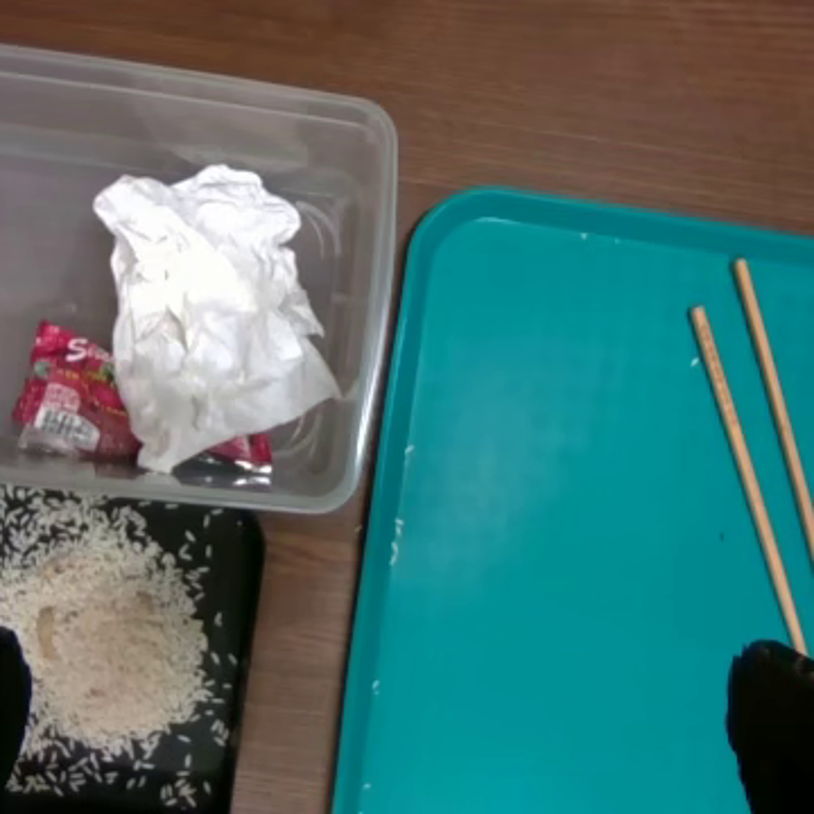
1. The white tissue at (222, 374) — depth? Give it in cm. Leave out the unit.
37.5
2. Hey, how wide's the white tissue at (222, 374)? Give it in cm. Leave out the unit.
9.8
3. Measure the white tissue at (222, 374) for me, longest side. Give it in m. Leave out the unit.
0.138
